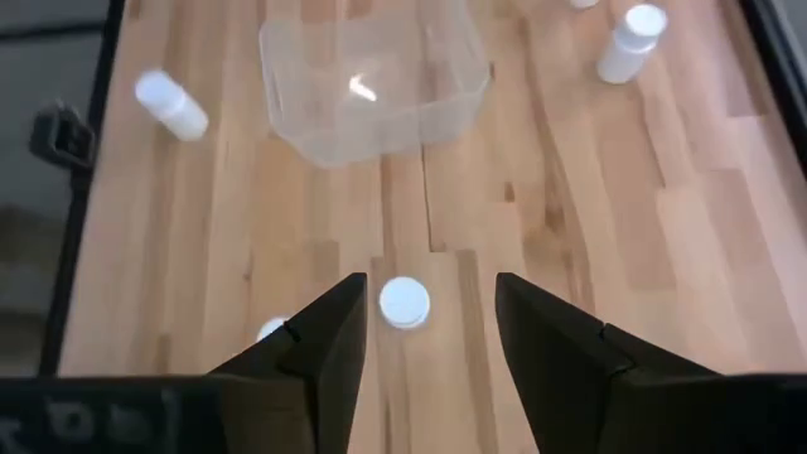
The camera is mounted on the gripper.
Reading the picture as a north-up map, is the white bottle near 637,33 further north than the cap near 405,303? yes
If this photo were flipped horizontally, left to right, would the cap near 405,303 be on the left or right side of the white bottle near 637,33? right
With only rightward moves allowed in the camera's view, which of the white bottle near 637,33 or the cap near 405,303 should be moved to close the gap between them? the cap
